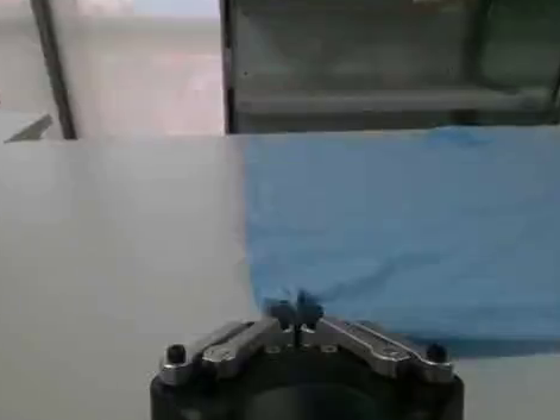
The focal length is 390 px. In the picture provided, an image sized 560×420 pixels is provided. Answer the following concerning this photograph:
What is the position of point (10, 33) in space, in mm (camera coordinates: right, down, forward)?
(-1067, -695, 1517)

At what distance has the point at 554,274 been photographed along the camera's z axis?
1.022ft

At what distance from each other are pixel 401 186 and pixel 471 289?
18.9cm

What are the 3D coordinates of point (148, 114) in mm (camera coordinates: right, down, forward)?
(-577, -414, 1699)

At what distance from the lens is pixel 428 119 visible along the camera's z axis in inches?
63.32

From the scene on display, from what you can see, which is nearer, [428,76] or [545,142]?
[545,142]

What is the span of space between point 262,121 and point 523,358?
4.518 feet

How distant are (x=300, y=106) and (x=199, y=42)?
0.672 m

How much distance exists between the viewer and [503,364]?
23.4 cm

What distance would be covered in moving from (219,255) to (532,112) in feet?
4.270

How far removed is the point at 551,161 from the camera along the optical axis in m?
0.546

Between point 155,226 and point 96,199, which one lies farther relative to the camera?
point 96,199

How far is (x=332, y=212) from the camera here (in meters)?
0.401

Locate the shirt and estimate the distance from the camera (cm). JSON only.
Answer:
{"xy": [459, 230], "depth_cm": 37.2}

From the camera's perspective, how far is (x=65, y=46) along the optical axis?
61.21 inches

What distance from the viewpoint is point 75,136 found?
1716 millimetres

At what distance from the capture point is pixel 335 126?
156.9 cm

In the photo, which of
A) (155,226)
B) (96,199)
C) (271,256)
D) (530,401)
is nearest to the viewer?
(530,401)
